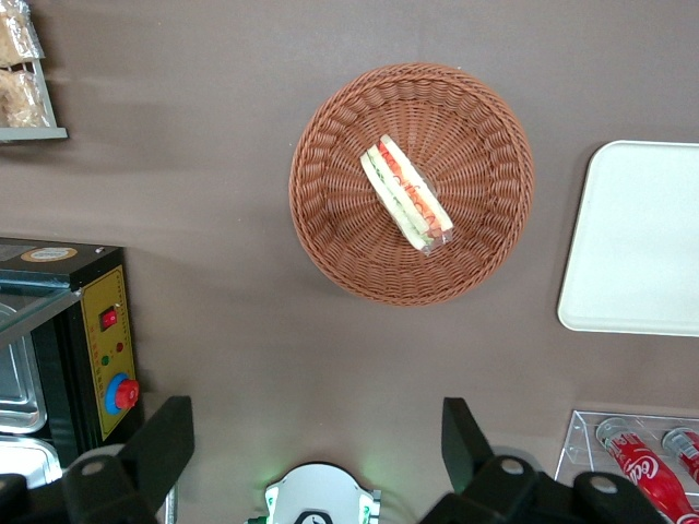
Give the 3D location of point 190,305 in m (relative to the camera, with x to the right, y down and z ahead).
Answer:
(-0.243, 0.056, 0.634)

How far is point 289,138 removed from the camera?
549mm

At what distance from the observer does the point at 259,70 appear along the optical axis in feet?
1.718

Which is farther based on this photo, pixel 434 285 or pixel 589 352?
pixel 589 352

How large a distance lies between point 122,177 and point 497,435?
2.259 feet

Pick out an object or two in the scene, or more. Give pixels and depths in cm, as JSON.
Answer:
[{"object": "tray", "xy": [644, 241], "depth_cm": 57.3}, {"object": "basket", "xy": [329, 218], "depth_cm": 56.8}, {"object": "sandwich", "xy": [406, 195], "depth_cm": 47.6}]

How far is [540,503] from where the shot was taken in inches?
3.83

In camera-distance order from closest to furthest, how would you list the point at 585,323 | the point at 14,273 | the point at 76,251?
the point at 14,273
the point at 76,251
the point at 585,323

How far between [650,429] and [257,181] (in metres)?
0.714

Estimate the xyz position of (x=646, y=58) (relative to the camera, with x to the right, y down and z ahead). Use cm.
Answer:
(34.9, -24.9, 50.2)

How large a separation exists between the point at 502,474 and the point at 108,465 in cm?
9.7

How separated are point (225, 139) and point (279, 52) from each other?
0.127 meters

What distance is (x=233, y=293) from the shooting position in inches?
24.63

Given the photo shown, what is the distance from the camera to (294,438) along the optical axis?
709 mm

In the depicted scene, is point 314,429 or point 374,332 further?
point 314,429

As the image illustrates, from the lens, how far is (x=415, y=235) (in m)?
0.460

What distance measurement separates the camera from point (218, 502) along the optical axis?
76.4cm

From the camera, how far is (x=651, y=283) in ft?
1.942
